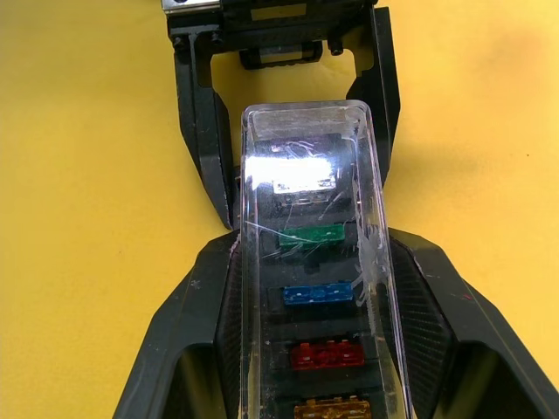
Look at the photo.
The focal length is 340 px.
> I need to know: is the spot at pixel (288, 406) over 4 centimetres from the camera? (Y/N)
Y.
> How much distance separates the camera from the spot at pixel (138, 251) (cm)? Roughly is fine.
It's roughly 13 centimetres from the lens.
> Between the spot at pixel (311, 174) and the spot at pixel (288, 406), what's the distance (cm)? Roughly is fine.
Roughly 6 centimetres in a straight line.
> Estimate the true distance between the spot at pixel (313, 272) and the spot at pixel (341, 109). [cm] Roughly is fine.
Close to 5 centimetres.
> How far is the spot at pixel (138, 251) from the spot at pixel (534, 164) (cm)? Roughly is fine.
Just about 17 centimetres.
